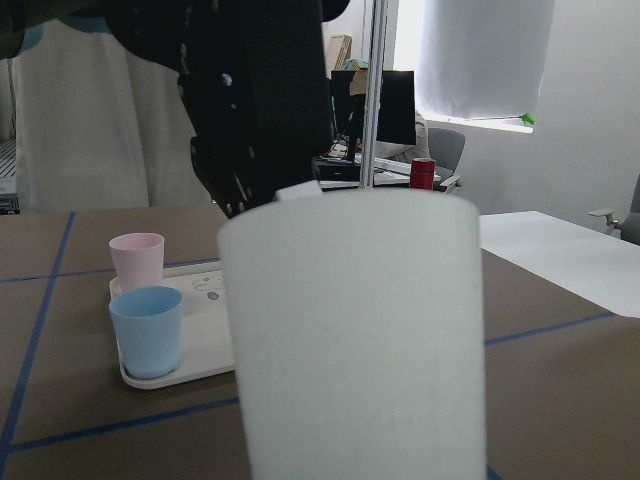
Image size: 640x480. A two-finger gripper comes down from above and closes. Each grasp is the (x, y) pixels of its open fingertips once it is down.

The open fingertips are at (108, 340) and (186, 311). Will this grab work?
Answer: Yes

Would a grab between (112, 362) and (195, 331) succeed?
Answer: No

